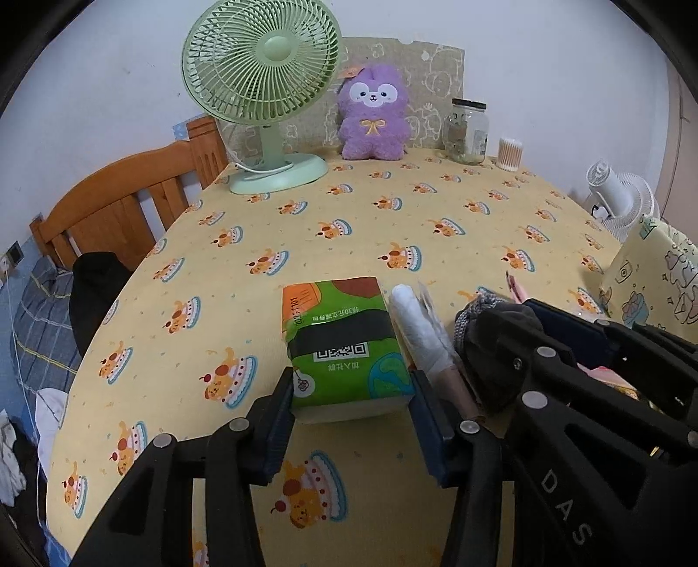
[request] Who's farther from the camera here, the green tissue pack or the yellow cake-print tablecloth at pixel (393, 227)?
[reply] the yellow cake-print tablecloth
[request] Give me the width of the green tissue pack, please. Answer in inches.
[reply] about 2 in
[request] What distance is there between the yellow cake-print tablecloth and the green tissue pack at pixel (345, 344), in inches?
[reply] about 7 in
